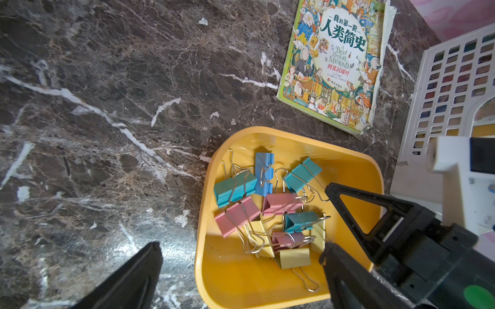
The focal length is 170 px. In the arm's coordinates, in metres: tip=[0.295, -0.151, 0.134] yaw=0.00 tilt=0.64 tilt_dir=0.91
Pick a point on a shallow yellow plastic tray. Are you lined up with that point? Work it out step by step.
Shallow yellow plastic tray: pixel (239, 280)
Spot straight below the gripper: (199, 201)
Offset right in the image ≈ 0.036 m
Offset up in the image ≈ -0.075 m
Image right, in the arm's axes = (cos(yaw), sin(yaw)) = (cos(0.00), sin(0.00)) = (1.000, 0.000)
Image up, in the arm's axes = (-sin(yaw), cos(yaw)) = (0.000, 1.000)
Move = offset right × image right + offset up × image up = 0.036 × (1.000, 0.000) + (-0.075) × (0.000, 1.000) = (0.036, -0.075) m
Target = tip + move = (0.295, -0.151) + (0.036, -0.075) = (0.331, -0.226) m
Length of the move = √(0.036² + (-0.075)²) = 0.083 m
Lined up (within 0.02 m)? 0.083 ≥ 0.02, so no
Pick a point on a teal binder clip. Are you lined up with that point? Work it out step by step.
Teal binder clip: pixel (298, 178)
Spot straight below the gripper: (199, 201)
Offset right in the image ≈ 0.128 m
Offset up in the image ≈ 0.022 m
Image right, in the arm's axes = (cos(yaw), sin(yaw)) = (cos(0.00), sin(0.00)) = (1.000, 0.000)
Image up, in the arm's axes = (-sin(yaw), cos(yaw)) = (0.000, 1.000)
Move = offset right × image right + offset up × image up = 0.128 × (1.000, 0.000) + 0.022 × (0.000, 1.000) = (0.128, 0.022) m
Target = tip + move = (0.295, -0.151) + (0.128, 0.022) = (0.423, -0.129) m
Length of the move = √(0.128² + 0.022²) = 0.130 m
Lined up (within 0.02 m)? 0.130 ≥ 0.02, so no
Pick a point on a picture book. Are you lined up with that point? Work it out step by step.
Picture book: pixel (341, 30)
Spot straight below the gripper: (199, 201)
Offset right in the image ≈ 0.222 m
Offset up in the image ≈ 0.242 m
Image right, in the arm's axes = (cos(yaw), sin(yaw)) = (cos(0.00), sin(0.00)) = (1.000, 0.000)
Image up, in the arm's axes = (-sin(yaw), cos(yaw)) = (0.000, 1.000)
Move = offset right × image right + offset up × image up = 0.222 × (1.000, 0.000) + 0.242 × (0.000, 1.000) = (0.222, 0.242) m
Target = tip + move = (0.295, -0.151) + (0.222, 0.242) = (0.517, 0.091) m
Length of the move = √(0.222² + 0.242²) = 0.328 m
Lined up (within 0.02 m)? 0.328 ≥ 0.02, so no
